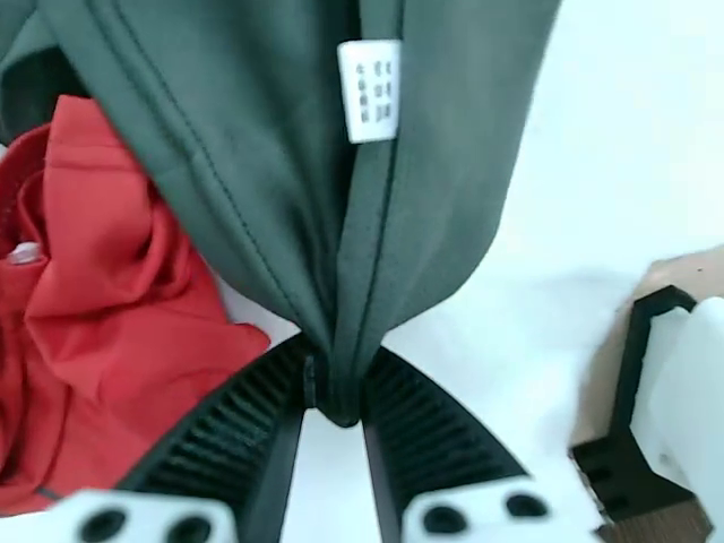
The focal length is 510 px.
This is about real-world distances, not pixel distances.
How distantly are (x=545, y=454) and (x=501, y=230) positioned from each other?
0.316ft

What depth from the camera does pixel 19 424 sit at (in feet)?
0.629

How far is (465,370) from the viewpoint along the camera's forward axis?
19.6 centimetres

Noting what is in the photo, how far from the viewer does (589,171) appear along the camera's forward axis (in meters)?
0.160

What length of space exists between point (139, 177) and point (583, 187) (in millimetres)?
135

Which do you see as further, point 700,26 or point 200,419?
point 700,26

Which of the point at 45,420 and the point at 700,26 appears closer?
the point at 700,26

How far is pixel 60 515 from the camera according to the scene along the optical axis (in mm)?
71

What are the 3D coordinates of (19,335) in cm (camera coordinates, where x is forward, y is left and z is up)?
(18.3, 12.2, -2.3)

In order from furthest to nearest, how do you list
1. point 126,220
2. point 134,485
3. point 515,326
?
point 515,326
point 126,220
point 134,485

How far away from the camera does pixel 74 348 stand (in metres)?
0.163

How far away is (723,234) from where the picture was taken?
16.1 centimetres

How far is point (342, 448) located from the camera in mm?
219

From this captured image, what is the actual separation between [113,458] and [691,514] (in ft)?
0.740

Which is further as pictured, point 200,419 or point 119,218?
point 119,218

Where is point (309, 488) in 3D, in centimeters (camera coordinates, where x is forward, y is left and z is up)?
(23.1, 2.4, -9.8)

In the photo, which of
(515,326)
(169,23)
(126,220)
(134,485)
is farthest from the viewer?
(515,326)

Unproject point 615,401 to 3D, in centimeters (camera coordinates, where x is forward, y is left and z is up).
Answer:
(19.0, -9.4, -4.8)

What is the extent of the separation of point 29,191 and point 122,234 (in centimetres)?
3.4

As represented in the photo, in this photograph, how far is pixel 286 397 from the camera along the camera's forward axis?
0.107 metres

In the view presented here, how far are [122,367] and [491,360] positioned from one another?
127mm

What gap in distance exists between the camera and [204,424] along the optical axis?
0.096 metres

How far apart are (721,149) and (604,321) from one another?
0.064 m
